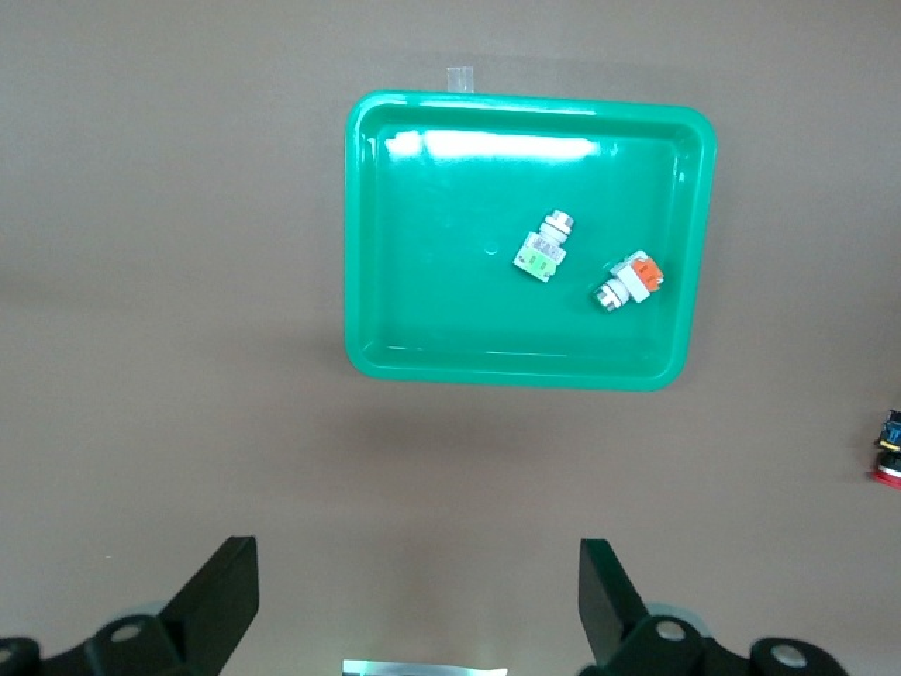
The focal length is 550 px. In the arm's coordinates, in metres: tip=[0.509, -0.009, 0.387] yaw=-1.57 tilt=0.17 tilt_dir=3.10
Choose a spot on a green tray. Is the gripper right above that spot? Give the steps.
Green tray: pixel (455, 175)
Where the gripper would land: (446, 306)
Error right in the image ≈ 0.011 m
Error up in the image ≈ 0.125 m
Image right, in the arm's axes = (cos(yaw), sin(yaw)) = (cos(-1.57), sin(-1.57)) = (0.001, -1.000)
Image up, in the arm's axes = (-sin(yaw), cos(yaw)) = (1.000, 0.001)
Move = error right × image right + error up × image up = 0.011 × (0.001, -1.000) + 0.125 × (1.000, 0.001) = (0.125, -0.011) m
Target = tip + move = (0.509, -0.009) + (0.125, -0.011) = (0.634, -0.020) m
Distance to move = √(0.125² + (-0.011)²) = 0.125 m
Lined up (within 0.02 m)? 0.125 ≥ 0.02, so no
